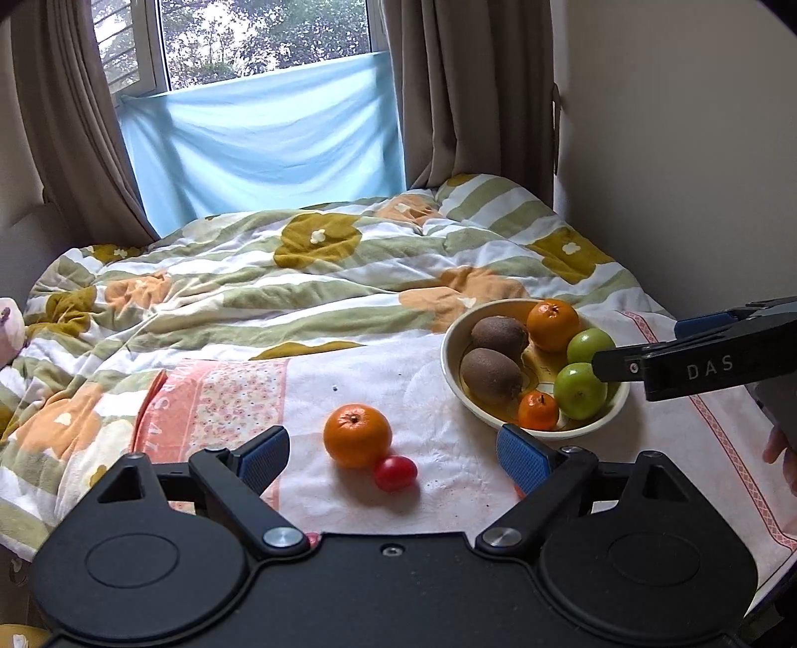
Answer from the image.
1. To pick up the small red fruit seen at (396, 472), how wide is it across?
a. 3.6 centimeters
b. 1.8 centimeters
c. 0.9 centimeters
a
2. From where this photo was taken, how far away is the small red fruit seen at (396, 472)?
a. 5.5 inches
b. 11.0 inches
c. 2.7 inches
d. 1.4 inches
b
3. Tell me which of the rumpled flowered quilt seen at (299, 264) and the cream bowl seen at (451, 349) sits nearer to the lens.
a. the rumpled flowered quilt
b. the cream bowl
b
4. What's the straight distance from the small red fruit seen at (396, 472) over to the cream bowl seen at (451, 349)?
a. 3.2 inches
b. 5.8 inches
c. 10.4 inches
b
